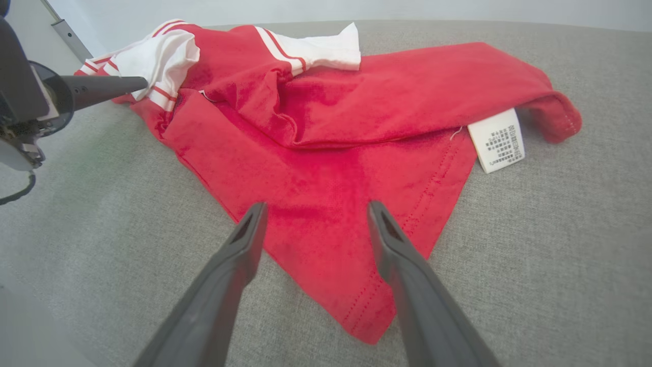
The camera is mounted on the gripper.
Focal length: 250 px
1. Of the white care label near (498, 138) and the point at (114, 37), which is a longer way from the camera?
the point at (114, 37)
2. Of the point at (552, 81) and the garment near (330, 137), which is a longer way from the camera?
the point at (552, 81)
3. Of the point at (164, 104) and the point at (354, 321), which is a longer way from the camera?
the point at (164, 104)
